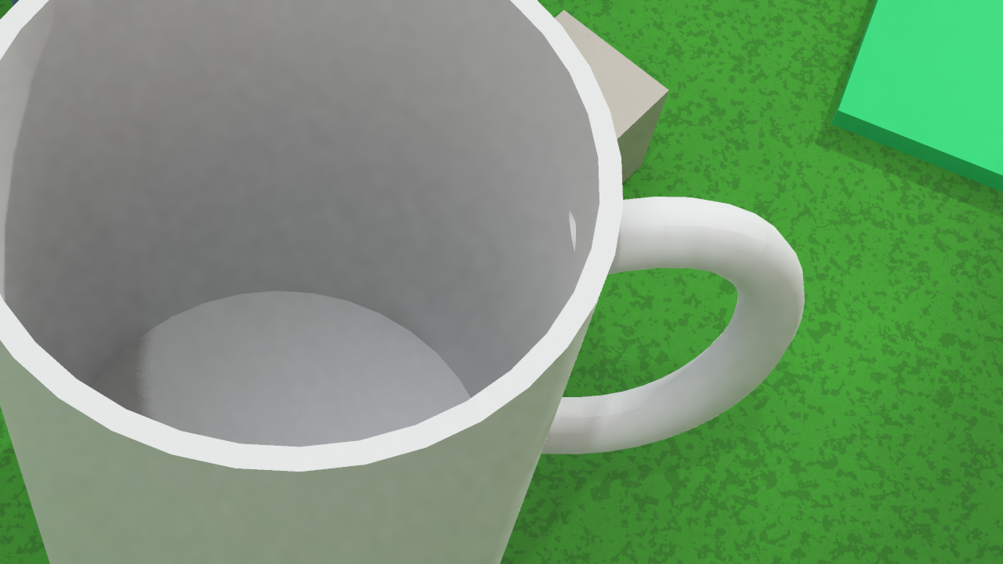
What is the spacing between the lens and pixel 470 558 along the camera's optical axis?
0.813ft

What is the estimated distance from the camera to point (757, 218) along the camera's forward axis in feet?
0.77

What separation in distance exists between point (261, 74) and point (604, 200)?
0.07 m

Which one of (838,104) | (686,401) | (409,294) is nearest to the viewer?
(686,401)

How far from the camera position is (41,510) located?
0.808 feet

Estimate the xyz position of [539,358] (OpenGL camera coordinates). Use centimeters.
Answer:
(0.4, -0.9, -20.0)

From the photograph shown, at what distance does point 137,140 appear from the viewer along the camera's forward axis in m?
0.26

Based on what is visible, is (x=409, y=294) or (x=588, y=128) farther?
(x=409, y=294)

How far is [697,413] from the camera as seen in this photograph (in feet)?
0.91

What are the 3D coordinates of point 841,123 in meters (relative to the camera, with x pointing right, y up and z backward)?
(0.072, 0.034, -0.358)

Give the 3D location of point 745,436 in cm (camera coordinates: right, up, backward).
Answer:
(4.6, -2.9, -32.1)

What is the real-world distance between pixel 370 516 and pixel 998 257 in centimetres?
18.8

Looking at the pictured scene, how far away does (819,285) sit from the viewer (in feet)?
1.11

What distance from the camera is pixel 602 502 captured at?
311 millimetres

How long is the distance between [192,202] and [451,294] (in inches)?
1.87

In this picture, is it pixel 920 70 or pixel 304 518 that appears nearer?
pixel 304 518

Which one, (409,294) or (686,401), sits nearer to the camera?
(686,401)

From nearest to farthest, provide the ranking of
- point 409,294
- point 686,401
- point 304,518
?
1. point 304,518
2. point 686,401
3. point 409,294

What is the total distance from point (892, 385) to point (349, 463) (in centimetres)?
16.8

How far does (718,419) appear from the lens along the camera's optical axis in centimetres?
32.2

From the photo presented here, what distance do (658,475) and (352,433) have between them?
0.06m

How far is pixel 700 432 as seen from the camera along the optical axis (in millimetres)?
320

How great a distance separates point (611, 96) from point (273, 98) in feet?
0.27
